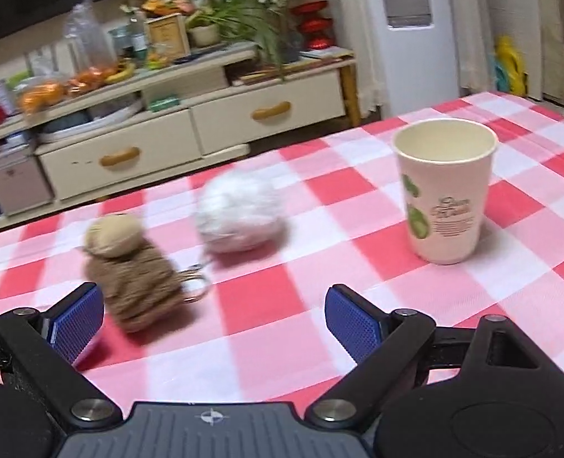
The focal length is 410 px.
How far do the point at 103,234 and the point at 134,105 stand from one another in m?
1.104

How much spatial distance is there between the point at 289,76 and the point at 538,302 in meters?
1.172

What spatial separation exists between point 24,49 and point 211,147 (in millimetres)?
791

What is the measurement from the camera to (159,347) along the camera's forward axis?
24.6cm

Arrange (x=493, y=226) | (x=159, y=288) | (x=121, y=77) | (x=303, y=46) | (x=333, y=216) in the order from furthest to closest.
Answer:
(x=303, y=46)
(x=121, y=77)
(x=333, y=216)
(x=493, y=226)
(x=159, y=288)

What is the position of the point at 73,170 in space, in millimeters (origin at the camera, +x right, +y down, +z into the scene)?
(-642, -176, 1189)

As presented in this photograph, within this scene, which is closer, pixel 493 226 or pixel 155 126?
pixel 493 226

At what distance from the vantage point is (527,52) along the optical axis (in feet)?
4.573

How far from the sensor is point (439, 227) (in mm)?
248

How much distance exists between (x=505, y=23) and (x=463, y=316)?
1.706m

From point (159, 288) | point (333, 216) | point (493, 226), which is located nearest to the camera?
point (159, 288)

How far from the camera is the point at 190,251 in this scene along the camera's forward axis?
1.090ft

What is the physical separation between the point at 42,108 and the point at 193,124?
1.549ft

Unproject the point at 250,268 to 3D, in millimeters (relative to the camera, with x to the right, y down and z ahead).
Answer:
(-22, 28, 301)

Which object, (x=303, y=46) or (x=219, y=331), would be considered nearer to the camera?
(x=219, y=331)

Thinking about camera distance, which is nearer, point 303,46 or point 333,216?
point 333,216

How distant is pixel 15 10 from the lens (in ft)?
3.586

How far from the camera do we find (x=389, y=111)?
1353 mm

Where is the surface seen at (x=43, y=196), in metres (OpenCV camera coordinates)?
(-0.758, -0.096, 1.193)

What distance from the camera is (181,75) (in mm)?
1201

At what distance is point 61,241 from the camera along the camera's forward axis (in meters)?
0.379

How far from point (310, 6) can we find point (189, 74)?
520 millimetres

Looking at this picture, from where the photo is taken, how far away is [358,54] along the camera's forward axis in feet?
4.204
